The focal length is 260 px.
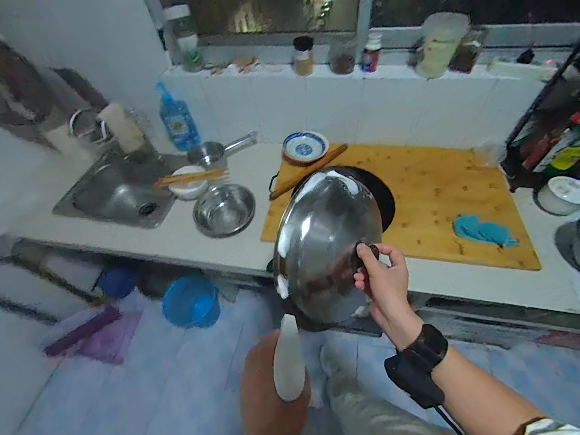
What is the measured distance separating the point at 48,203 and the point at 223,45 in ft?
3.232

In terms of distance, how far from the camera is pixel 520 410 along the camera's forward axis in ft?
0.941

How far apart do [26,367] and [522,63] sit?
2272 millimetres

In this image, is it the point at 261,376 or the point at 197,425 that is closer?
the point at 261,376

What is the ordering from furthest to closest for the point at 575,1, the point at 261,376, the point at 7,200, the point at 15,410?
the point at 15,410, the point at 7,200, the point at 575,1, the point at 261,376

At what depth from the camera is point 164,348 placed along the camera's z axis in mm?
1348

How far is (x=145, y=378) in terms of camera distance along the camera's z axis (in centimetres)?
129.8

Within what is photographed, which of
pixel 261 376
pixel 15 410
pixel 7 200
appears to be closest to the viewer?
pixel 261 376

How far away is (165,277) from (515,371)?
1890mm

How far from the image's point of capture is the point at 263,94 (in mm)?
1021

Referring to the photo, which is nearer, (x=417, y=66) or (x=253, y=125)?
(x=417, y=66)

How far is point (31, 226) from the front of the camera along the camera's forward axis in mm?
1063

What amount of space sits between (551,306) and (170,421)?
1.571 m

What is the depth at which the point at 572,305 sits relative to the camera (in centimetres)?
66.5

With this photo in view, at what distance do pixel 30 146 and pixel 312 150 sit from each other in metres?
1.144

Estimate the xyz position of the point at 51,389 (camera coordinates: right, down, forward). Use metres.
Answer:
(-1.120, 0.808, 1.215)

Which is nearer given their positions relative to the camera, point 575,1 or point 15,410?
point 575,1

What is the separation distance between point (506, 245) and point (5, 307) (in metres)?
1.856

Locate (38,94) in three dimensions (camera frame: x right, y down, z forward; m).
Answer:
(-0.926, -0.454, 0.951)

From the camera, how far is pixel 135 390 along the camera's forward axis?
1.273 metres

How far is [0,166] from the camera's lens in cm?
98.8

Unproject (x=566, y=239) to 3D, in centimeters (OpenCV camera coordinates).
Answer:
(78.2, 6.3, 73.1)

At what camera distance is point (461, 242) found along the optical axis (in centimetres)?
76.9
